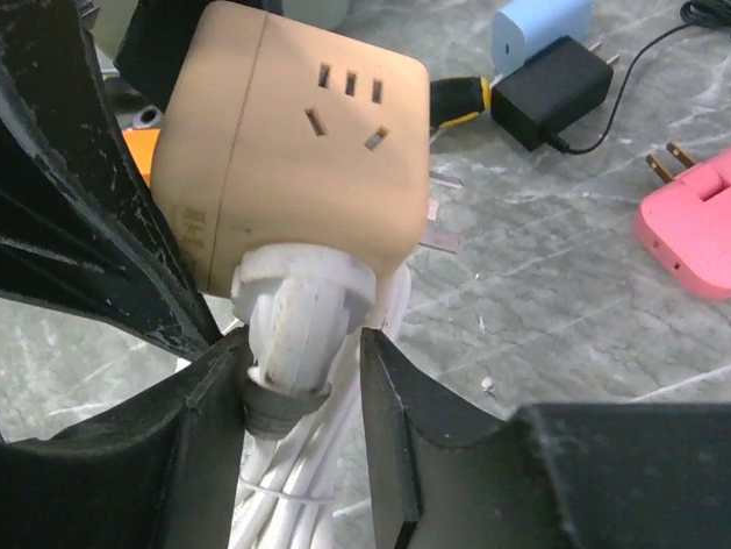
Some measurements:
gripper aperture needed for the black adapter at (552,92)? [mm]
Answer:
I'd estimate 39 mm.
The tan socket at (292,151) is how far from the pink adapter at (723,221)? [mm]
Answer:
Best guess: 213 mm.
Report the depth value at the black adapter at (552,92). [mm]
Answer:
Maybe 252 mm.
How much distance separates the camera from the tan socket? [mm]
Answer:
103 mm from the camera.
